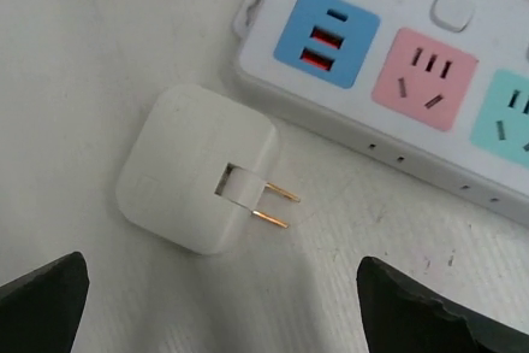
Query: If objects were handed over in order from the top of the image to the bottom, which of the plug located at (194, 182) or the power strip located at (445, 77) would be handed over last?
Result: the plug
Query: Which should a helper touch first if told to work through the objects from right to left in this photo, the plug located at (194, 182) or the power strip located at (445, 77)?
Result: the power strip
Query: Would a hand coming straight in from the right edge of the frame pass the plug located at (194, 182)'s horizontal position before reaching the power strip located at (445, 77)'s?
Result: no
